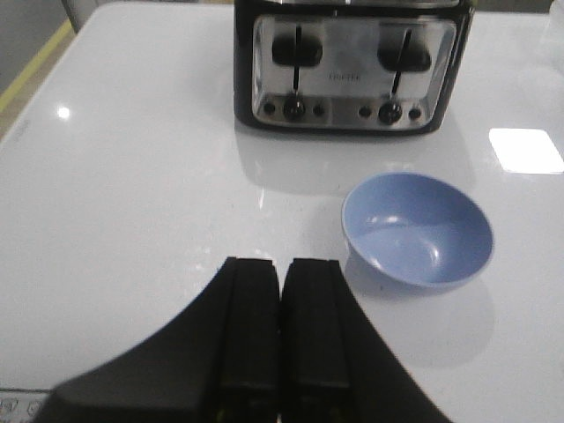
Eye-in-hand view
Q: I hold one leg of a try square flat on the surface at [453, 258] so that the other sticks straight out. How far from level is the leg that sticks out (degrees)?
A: 31 deg
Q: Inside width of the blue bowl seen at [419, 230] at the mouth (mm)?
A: 125 millimeters
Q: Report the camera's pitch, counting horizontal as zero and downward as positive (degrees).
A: 49 deg
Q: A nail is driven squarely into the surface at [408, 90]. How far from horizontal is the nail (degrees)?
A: 1 deg
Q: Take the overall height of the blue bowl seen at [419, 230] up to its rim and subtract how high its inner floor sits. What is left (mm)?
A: 52 millimeters
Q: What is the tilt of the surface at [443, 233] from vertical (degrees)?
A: 41 deg
